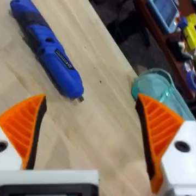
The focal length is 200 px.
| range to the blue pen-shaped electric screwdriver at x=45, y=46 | 19 cm |
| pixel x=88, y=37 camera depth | 24 cm |
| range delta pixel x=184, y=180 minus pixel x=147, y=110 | -6 cm |
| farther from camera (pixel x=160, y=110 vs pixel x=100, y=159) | pixel x=100, y=159 |
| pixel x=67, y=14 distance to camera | 21 cm |
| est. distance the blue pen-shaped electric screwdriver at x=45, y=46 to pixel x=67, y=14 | 5 cm |
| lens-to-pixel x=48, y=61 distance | 20 cm |
